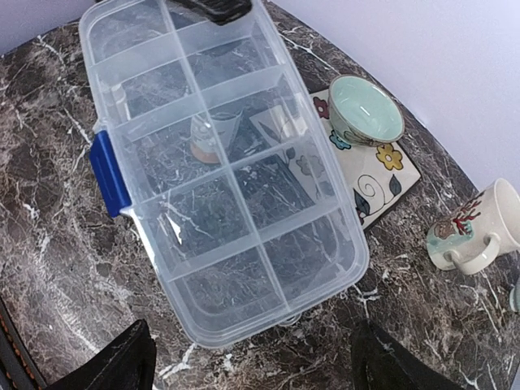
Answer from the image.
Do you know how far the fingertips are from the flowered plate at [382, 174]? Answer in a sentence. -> The separation between the fingertips and the flowered plate measures 34.8 cm.
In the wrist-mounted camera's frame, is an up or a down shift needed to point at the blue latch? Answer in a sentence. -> To line up on the blue latch, the camera view shows the gripper should go up.
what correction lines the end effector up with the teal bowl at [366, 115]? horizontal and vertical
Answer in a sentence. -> The horizontal and vertical correction to target the teal bowl at [366, 115] is 16.5 cm right and 3.1 cm up.
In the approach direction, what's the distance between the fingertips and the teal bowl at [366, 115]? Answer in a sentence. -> The teal bowl at [366, 115] lies ahead of the gripper tips, along the gripper axis, by 32.9 cm.
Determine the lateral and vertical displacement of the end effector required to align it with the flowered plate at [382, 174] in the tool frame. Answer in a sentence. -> In the tool frame, pointing the fingers straight at the flowered plate at [382, 174] calls for a shift of 18.7 cm right and 4.6 cm down.
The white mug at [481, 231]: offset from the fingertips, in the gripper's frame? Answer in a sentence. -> Using the gripper's own axes, the move from the fingertips to the white mug at [481, 231] is 27.0 cm right, 6.0 cm down and 14.7 cm forward.
